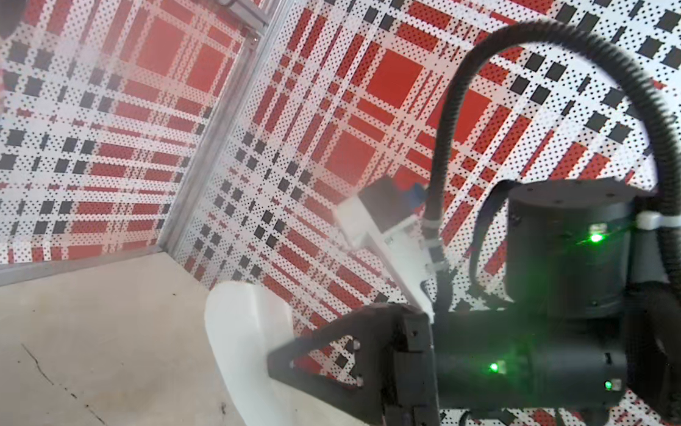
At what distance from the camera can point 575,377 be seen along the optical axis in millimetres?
256

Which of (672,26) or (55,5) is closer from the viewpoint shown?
(55,5)

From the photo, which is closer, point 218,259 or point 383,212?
point 383,212

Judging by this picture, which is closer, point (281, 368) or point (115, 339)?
point (281, 368)

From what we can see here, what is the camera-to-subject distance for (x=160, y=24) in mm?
572

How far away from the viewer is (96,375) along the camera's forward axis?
1.462ft

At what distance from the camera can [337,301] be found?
0.78 meters

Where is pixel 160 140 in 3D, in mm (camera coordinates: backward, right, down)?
(-700, -327, -124)

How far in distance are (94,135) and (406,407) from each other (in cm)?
56.8

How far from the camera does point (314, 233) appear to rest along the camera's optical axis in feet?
2.58

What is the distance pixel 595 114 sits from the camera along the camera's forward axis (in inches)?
26.44

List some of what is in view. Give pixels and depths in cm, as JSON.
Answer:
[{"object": "paper", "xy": [249, 367], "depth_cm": 25.9}]

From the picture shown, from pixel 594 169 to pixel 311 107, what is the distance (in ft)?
1.45

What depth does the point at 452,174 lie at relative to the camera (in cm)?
72.3

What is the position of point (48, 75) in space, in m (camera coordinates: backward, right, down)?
(-0.457, -0.363, -0.161)

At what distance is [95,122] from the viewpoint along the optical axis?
55.6cm

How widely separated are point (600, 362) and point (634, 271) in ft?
0.17

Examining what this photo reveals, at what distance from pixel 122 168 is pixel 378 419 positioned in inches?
23.38
